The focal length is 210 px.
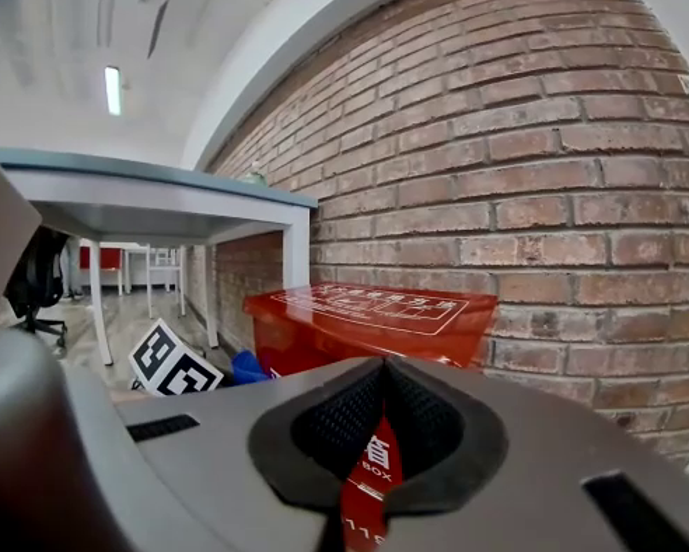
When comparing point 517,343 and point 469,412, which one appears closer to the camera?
point 469,412

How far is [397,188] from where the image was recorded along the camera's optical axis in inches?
15.92

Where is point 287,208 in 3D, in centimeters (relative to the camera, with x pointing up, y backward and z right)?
(16.7, -51.6, -14.5)

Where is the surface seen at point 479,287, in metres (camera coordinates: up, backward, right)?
(-0.024, -0.306, 0.220)

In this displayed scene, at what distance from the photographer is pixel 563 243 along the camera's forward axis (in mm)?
208

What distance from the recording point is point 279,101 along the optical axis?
2.598 feet

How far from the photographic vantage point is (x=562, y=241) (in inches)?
8.22

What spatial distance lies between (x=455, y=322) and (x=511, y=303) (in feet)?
0.585

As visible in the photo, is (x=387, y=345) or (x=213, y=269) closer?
(x=387, y=345)

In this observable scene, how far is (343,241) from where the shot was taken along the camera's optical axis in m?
0.520

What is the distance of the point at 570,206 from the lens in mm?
193

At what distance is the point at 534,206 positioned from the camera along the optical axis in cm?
23.3

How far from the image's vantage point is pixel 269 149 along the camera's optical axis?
82.3 cm

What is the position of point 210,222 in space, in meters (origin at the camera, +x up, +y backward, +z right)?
(0.130, -0.508, -0.349)

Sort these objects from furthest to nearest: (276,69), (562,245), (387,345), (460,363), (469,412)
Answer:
1. (276,69)
2. (562,245)
3. (387,345)
4. (460,363)
5. (469,412)

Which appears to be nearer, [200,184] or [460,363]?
[460,363]

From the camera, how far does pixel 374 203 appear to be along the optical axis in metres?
0.446

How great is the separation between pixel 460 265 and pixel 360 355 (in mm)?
255

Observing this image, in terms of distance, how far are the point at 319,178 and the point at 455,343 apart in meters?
0.568

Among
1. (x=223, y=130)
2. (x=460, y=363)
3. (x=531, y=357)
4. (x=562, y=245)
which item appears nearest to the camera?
(x=460, y=363)

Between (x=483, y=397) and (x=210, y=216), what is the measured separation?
505 millimetres

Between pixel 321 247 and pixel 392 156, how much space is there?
30.0 cm

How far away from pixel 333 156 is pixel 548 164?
0.506m
